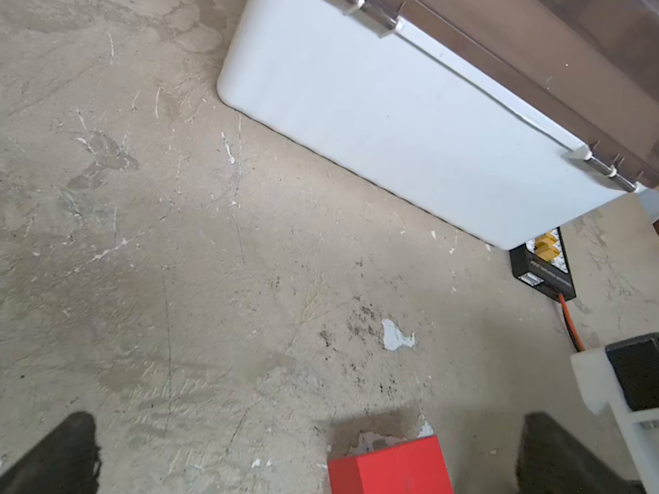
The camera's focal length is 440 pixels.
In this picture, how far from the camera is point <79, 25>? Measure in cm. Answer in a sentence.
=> Point <79, 25> is at a depth of 28.6 cm.
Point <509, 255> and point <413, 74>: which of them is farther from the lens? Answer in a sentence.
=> Of the pair point <509, 255> and point <413, 74>, the one farther out is point <509, 255>.
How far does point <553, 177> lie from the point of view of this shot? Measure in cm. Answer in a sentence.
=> From the lens, point <553, 177> is about 34.1 cm away.
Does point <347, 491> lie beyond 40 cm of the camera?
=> nope
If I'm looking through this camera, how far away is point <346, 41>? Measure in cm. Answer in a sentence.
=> From where the picture was taken, point <346, 41> is about 26.1 cm away.
